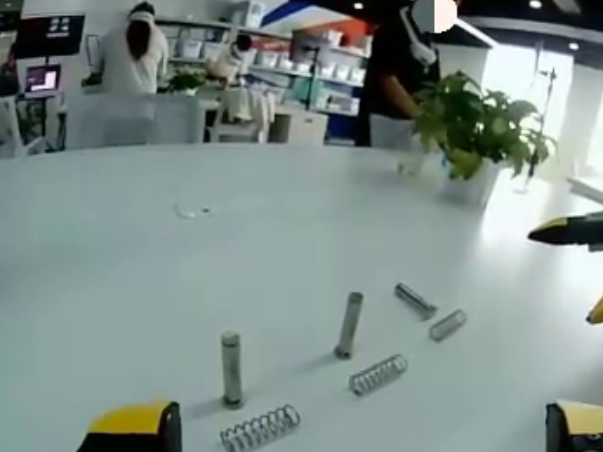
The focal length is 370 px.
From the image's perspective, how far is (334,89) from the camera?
4.777m

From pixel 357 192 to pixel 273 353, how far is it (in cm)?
58.1

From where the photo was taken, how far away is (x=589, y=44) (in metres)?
3.184

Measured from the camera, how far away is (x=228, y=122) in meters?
2.878

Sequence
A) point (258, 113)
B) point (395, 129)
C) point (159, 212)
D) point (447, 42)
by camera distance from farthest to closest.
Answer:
point (447, 42) > point (258, 113) > point (395, 129) > point (159, 212)

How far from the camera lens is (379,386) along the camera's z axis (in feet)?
0.853

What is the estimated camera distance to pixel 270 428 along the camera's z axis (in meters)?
0.213

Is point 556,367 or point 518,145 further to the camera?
point 518,145

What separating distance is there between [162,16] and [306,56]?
195.1 cm

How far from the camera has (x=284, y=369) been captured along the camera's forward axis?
0.884 ft

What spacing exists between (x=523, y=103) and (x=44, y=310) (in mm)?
971

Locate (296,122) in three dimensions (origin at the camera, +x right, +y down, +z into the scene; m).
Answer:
(-0.061, -0.958, 3.315)

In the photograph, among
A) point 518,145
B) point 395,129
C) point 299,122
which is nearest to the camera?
point 518,145

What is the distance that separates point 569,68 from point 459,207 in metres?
4.498

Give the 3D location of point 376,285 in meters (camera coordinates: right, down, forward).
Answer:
(0.087, 0.070, 0.419)

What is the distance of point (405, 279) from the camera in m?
0.442

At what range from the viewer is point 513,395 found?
9.90 inches

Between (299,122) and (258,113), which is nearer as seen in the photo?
(258,113)

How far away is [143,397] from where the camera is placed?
0.219 m

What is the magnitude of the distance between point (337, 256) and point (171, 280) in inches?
8.68

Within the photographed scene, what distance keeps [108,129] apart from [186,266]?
897mm

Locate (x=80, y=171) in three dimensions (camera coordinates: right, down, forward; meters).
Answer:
(-0.513, -0.131, 0.732)
